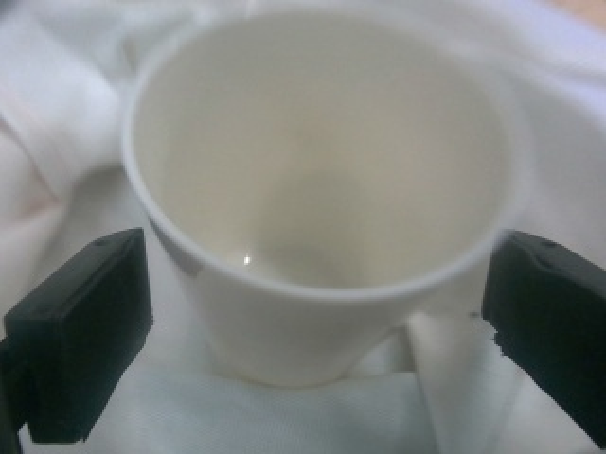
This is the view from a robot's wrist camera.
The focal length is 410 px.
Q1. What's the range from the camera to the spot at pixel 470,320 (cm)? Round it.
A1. 13

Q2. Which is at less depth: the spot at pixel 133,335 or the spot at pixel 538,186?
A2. spot at pixel 133,335

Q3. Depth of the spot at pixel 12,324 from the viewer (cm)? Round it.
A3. 6

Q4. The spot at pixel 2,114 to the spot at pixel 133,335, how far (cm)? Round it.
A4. 9

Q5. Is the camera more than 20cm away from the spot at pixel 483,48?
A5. Yes

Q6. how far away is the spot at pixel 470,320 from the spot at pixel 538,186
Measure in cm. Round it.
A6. 5

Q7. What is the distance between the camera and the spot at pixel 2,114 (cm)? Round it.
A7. 12

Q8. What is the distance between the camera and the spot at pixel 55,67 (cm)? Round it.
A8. 13

